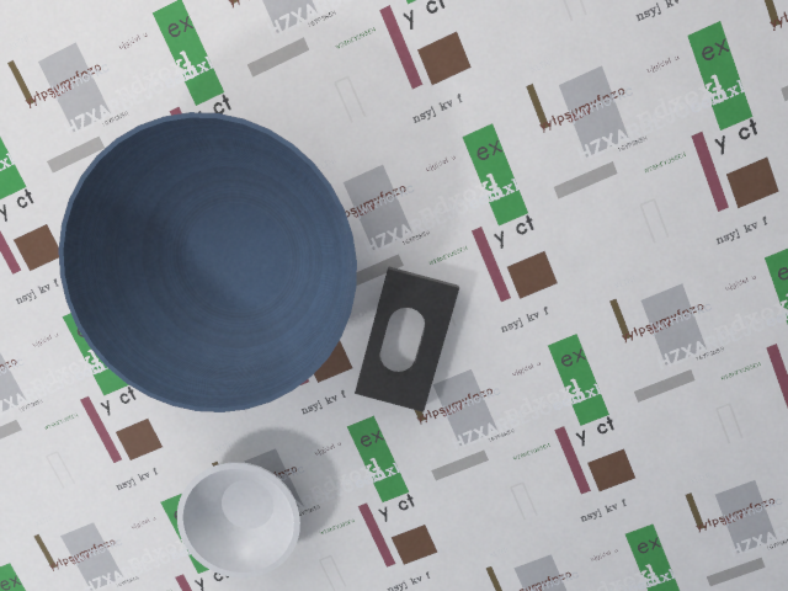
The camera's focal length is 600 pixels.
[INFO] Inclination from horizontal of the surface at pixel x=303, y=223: 36°
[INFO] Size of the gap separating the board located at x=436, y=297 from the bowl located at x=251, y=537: 7.9cm
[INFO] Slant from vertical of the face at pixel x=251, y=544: 48°
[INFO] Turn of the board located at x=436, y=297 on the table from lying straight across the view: 75°
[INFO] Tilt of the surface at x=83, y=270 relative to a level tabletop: 72°
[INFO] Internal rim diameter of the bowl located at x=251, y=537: 7.9cm
